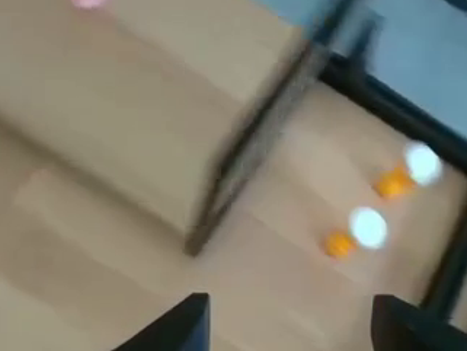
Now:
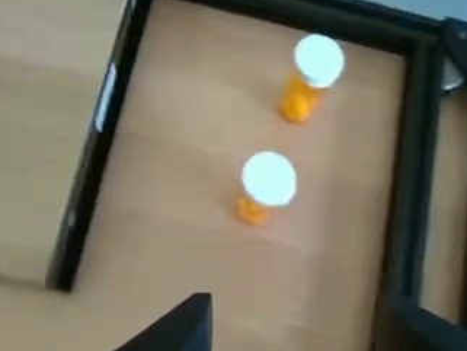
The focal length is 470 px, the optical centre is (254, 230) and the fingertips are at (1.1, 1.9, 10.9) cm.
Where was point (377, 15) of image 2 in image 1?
out of view
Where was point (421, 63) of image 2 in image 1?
out of view
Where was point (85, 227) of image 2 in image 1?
[222, 212]
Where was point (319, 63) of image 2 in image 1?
[419, 164]
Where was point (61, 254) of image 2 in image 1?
[197, 215]
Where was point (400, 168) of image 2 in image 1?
[450, 255]
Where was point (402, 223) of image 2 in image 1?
[439, 293]
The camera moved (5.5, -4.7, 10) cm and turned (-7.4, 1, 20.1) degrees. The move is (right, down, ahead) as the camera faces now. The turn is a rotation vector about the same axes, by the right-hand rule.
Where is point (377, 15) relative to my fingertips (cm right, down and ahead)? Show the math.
In image 1: out of view, so can't triangulate
Depth ≈ 31.2 cm
Right of the camera ≈ 8.3 cm
Down from the camera ≈ -14.4 cm
Offset = (right, down, depth) - fingertips = (8.3, -14.4, 31.2) - (1.1, 1.9, 10.9) = (7.2, -16.3, 20.3) cm
Is that point where the fingertips would close? no
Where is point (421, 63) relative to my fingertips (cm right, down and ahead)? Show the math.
In image 1: out of view, so can't triangulate
Depth ≈ 31.1 cm
Right of the camera ≈ 11.2 cm
Down from the camera ≈ -11.1 cm
Offset = (right, down, depth) - fingertips = (11.2, -11.1, 31.1) - (1.1, 1.9, 10.9) = (10.1, -13.0, 20.2) cm
Is that point where the fingertips would close? no
